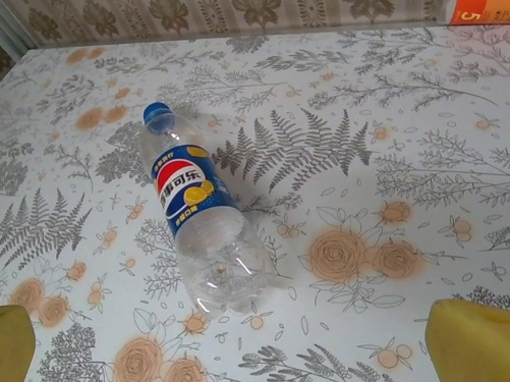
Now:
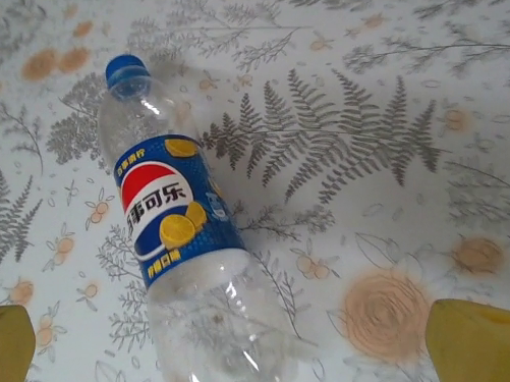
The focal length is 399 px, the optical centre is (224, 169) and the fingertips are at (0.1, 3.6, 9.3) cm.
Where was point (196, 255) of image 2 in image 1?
[208, 207]
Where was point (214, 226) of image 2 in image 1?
[218, 194]
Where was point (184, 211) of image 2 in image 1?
[200, 185]
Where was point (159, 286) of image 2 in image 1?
[183, 230]
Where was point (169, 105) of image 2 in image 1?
[188, 133]
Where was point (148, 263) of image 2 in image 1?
[175, 218]
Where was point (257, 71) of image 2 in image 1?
[249, 113]
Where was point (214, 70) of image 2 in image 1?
[219, 114]
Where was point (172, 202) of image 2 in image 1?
[192, 180]
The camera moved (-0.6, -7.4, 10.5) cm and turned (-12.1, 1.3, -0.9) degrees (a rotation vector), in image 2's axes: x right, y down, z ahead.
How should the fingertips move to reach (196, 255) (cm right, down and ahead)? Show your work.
In image 1: (208, 207)
Lens distortion: small
With the camera's turn undone = (208, 207) rotated by (12.1, -1.3, 0.9) degrees = (199, 122)
Parallax in y = 122 - 255 = -133 px
Pixels from centre = 122 - 169 = -47 px
Depth = (focal length * move down - pixels from centre * move ahead) / parallax = (399 * (-7.4) - (-47) * 10.5) / (-133) = (-2952.6 - (-493.5)) / (-133) = -2459.1 / (-133) = 18.5 cm
Right of the camera = (x - centre x) * depth / focal length = (196 - 224) * 18.5 / 399 = -1.3 cm
Down from the camera = (y - centre y) * depth / focal length = (255 - 169) * 18.5 / 399 = 4.0 cm
From the fingertips = (right, down, depth) - fingertips = (-1.3, 4.0, 18.5) - (0.1, 3.6, 9.3) = (-1.4, 0.4, 9.2) cm
Between the fingers? no
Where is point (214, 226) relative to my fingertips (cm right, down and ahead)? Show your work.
In image 1: (218, 194)
Lens distortion: small
With the camera's turn undone = (218, 194) rotated by (12.1, -1.3, 0.9) degrees = (209, 109)
Parallax in y = 109 - 226 = -117 px
Pixels from centre = 109 - 169 = -60 px
Depth = (focal length * move down - pixels from centre * move ahead) / parallax = (399 * (-7.4) - (-60) * 10.5) / (-117) = (-2952.6 - (-630)) / (-117) = -2322.6 / (-117) = 19.9 cm
Right of the camera = (x - centre x) * depth / focal length = (214 - 224) * 19.9 / 399 = -0.5 cm
Down from the camera = (y - centre y) * depth / focal length = (226 - 169) * 19.9 / 399 = 2.8 cm
From the fingertips = (right, down, depth) - fingertips = (-0.5, 2.8, 19.9) - (0.1, 3.6, 9.3) = (-0.6, -0.8, 10.6) cm
Between the fingers? no
